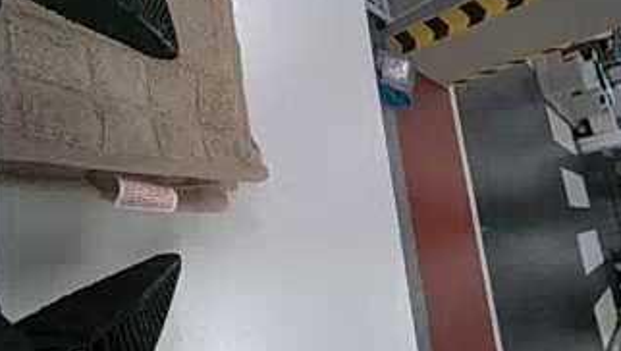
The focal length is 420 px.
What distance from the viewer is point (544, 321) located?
3595 millimetres

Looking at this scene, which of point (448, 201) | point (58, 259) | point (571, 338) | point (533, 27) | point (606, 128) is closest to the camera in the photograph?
point (58, 259)

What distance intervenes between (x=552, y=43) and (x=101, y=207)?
2617mm

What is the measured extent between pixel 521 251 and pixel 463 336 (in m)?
1.483

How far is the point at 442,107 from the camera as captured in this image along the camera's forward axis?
2792 mm

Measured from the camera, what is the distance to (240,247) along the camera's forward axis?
0.264 m

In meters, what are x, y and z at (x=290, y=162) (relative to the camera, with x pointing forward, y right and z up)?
(0.308, -0.014, 0.009)

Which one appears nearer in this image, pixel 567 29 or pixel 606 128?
pixel 567 29

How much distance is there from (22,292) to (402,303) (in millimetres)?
284

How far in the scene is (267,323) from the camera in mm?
267

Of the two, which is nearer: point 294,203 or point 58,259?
point 58,259

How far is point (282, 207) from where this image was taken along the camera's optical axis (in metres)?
0.295

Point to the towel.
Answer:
(120, 99)

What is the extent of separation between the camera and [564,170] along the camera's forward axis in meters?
5.852

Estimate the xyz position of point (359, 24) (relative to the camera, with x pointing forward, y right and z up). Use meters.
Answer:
(0.413, 0.050, 0.153)

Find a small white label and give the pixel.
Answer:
[147,195]

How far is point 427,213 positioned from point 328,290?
6.948ft

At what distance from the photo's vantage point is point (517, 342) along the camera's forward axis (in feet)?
9.929

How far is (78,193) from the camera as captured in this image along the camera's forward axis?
203mm
